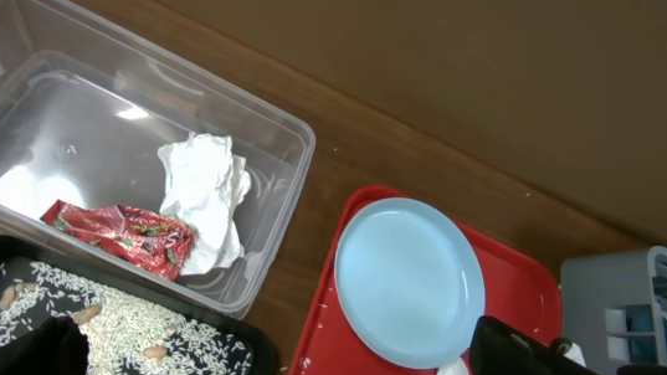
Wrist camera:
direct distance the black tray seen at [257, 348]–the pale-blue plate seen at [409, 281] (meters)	0.191
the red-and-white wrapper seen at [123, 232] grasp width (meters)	0.046
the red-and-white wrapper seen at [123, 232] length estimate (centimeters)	13.8
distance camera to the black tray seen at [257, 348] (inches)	15.3
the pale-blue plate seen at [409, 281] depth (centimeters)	46.0
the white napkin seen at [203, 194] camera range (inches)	15.3
